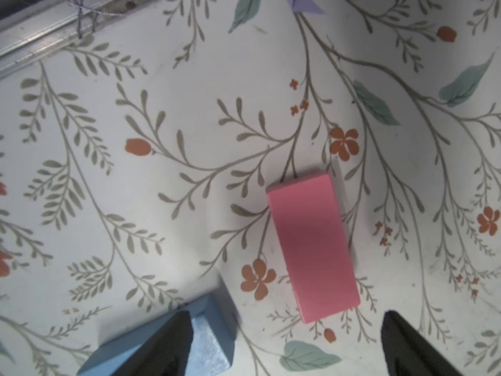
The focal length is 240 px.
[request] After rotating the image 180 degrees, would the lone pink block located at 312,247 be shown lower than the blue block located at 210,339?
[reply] yes
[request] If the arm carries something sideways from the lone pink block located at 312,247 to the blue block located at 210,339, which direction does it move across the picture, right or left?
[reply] left
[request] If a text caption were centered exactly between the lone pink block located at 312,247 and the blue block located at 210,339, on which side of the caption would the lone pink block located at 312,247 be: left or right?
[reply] right
